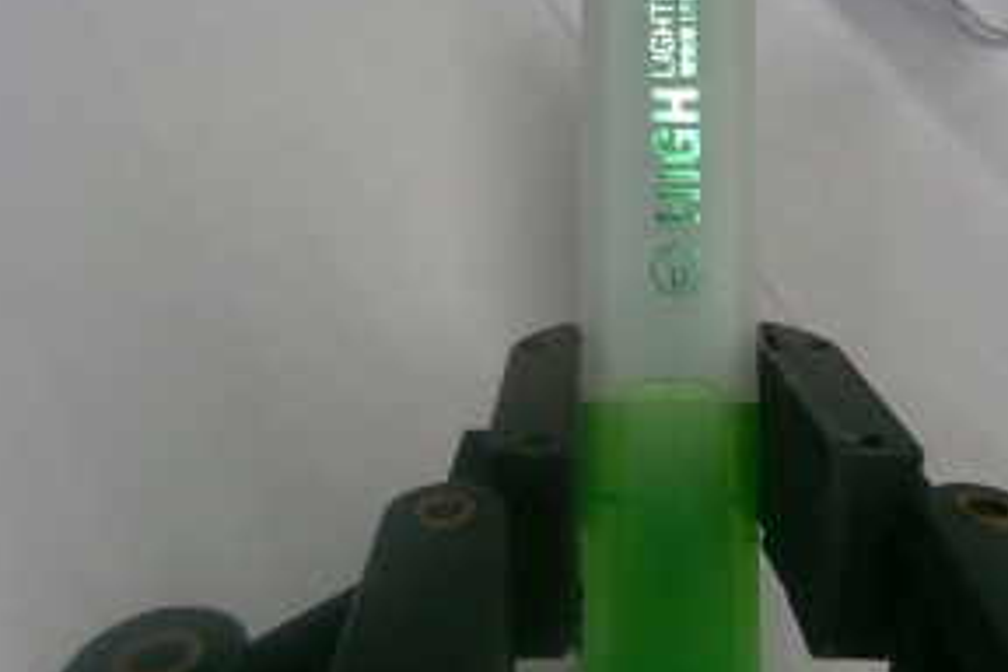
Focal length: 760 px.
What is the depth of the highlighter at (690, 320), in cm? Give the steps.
Physical size ≈ 2.0 cm
Edge pixels: (579, 320), (754, 320)
Size in the image = 754 − 579 = 175 px
Distance = focal length × physical size / size in the image = 760 × 2.0 / 175 = 8.7 cm
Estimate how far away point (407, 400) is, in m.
0.146
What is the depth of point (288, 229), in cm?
15.7
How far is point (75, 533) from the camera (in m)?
0.141
